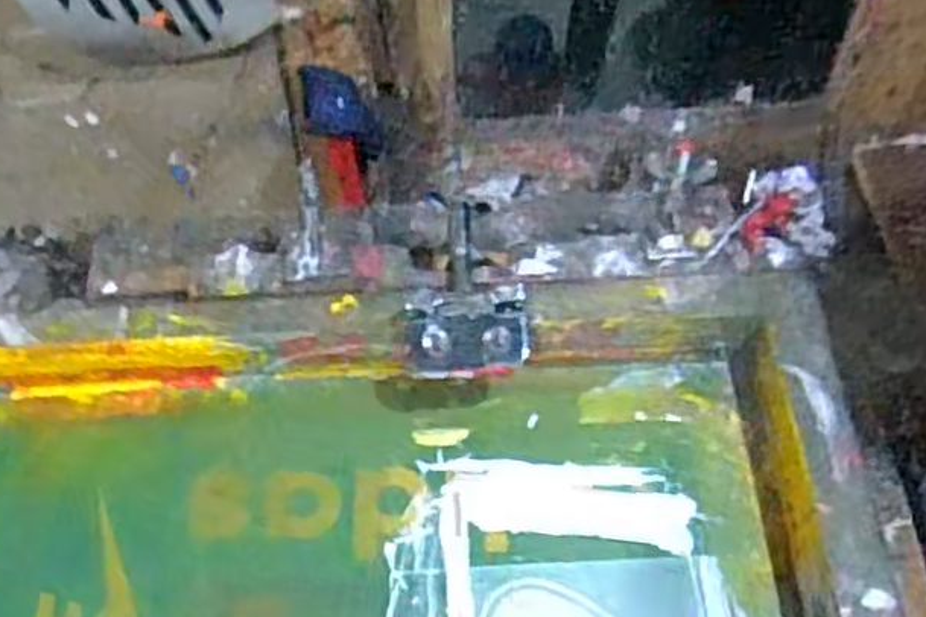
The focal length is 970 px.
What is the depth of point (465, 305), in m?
0.507
